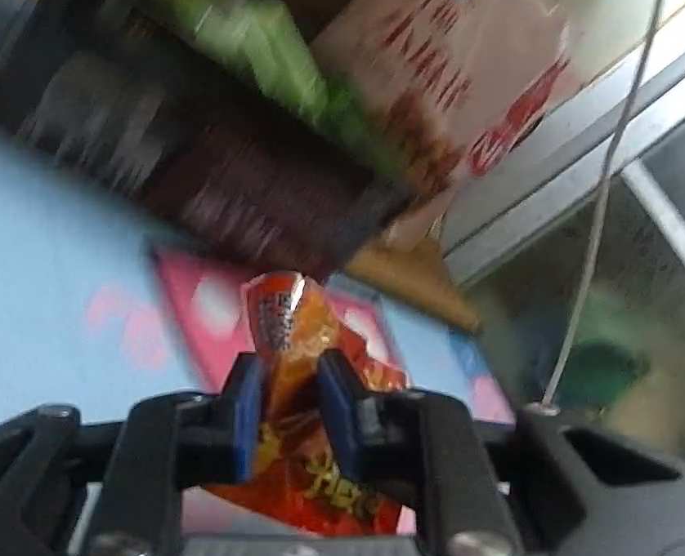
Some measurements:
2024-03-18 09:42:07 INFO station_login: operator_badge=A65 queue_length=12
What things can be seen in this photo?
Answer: A black gripper, a shiny orange-red packet, a dark box with something green in it, a pale bag with red lettering, a thin cable, a light blue and pink surface, and a metal-framed window.
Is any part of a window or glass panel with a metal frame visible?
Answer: Yes, on the right side
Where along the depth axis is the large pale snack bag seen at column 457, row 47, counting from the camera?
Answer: 39.6 cm
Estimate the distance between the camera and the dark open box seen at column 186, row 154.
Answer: 24.0 cm
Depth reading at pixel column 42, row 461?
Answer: 7.5 cm
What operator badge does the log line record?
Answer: A65
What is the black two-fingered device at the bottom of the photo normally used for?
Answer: Gripping and picking up objects
